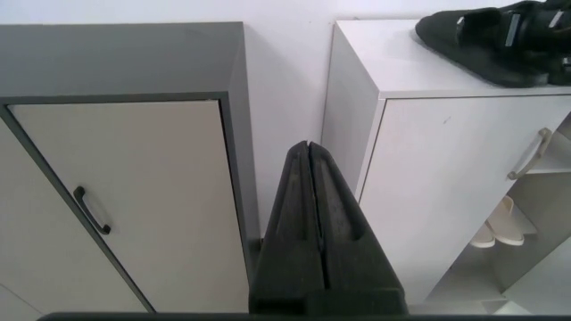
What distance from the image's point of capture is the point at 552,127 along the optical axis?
1.295 feet

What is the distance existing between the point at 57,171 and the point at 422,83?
0.50m

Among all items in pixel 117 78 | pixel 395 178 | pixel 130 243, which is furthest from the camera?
pixel 130 243

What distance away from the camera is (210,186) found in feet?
1.43

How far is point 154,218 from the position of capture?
0.48 meters

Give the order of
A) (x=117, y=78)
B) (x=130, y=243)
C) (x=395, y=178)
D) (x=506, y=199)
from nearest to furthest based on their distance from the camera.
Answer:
(x=117, y=78)
(x=395, y=178)
(x=130, y=243)
(x=506, y=199)

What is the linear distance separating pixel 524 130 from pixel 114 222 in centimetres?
63.0

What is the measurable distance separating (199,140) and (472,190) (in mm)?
433

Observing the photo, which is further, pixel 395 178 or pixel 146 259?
pixel 146 259

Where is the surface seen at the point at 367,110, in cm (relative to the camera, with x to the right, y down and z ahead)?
(11.0, -7.2, 38.6)

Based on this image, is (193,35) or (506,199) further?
(506,199)

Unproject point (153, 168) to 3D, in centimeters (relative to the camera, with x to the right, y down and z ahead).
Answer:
(-18.2, 0.6, 40.7)

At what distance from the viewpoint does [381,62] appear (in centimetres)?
40.0

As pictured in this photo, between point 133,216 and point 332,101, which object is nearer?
point 133,216

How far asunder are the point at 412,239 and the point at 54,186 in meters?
0.60

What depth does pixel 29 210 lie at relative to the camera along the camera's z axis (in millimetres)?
449

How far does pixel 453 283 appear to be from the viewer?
0.81m

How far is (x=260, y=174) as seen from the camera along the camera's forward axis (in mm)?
817

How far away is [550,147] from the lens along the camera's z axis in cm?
59.6

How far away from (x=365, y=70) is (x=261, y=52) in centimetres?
26.6

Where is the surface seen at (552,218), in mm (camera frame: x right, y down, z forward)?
(603, 122, 650)

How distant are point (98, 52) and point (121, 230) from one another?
28.6 cm

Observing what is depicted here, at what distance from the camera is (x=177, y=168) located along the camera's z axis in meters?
0.41
